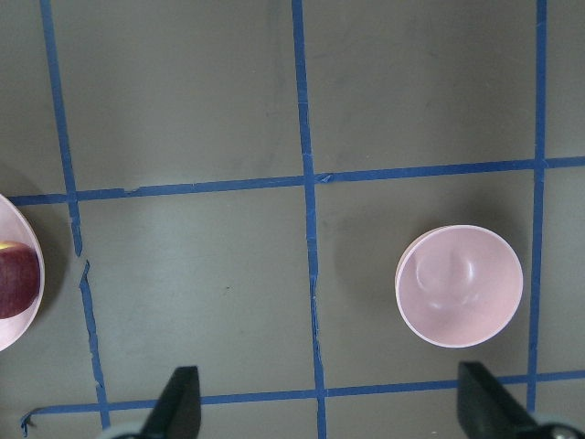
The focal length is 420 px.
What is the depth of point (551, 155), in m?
0.425
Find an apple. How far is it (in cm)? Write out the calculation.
Location: (19, 261)
Opposite edges: (20, 242), (20, 313)
Size in pixels = 313 - 242 = 71 px
Actual size ≈ 6.6 cm
Depth = focal length × actual size / size in pixels = 420 × 6.6 / 71 = 39.0 cm
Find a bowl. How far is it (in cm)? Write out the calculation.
Location: (460, 279)
Opposite edges: (458, 225), (458, 347)
Size in pixels = 347 - 225 = 122 px
Actual size ≈ 11.6 cm
Depth = focal length × actual size / size in pixels = 420 × 11.6 / 122 = 39.9 cm
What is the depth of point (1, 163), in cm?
42.2
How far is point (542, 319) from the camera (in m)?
0.454
